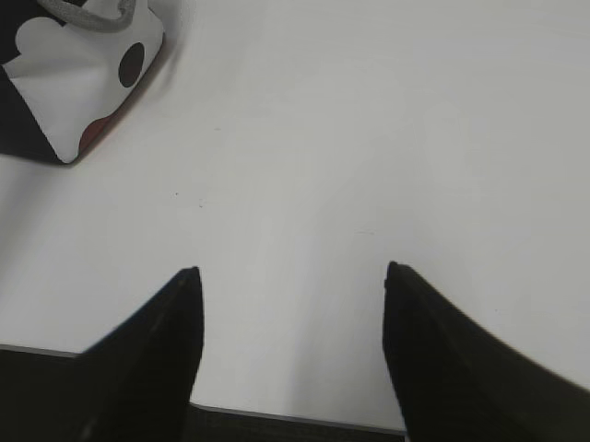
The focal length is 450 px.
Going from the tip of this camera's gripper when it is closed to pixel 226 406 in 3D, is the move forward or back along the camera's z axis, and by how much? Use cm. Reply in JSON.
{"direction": "forward", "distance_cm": 18.9}

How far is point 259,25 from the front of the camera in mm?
565

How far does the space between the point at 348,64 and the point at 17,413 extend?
1.632ft

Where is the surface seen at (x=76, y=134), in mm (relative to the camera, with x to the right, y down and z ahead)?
(-207, -65, 427)

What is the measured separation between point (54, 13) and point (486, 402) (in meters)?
0.405

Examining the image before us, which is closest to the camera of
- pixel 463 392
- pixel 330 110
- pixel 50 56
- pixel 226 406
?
pixel 463 392

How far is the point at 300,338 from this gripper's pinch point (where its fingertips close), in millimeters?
226

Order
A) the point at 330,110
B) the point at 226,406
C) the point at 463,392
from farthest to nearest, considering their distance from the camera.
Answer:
the point at 330,110 → the point at 226,406 → the point at 463,392

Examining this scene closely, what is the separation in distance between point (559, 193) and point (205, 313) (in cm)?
31.6

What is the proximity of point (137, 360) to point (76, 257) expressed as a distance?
1.138 feet

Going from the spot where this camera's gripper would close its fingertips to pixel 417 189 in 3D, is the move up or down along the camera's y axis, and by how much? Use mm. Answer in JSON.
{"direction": "up", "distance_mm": 39}

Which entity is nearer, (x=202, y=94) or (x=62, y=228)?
(x=62, y=228)

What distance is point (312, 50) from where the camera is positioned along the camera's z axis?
0.531m

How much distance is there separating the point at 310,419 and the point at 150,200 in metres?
0.233

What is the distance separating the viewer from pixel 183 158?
0.443 metres

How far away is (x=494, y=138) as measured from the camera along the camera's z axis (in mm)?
438

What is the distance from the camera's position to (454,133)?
0.444 meters

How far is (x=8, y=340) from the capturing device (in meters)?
0.344

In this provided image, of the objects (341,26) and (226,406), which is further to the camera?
(341,26)

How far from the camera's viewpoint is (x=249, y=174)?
42.8 cm

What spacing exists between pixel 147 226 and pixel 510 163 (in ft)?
1.094

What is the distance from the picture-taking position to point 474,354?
0.078 metres

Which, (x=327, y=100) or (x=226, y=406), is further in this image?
(x=327, y=100)

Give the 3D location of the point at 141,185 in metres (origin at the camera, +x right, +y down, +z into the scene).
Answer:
(-0.146, -0.018, 0.426)

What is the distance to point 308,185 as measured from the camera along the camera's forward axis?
41.6 cm

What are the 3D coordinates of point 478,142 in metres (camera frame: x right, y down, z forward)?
(0.174, -0.059, 0.436)

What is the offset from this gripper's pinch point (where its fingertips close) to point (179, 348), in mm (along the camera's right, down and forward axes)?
(-24, 6, -23)
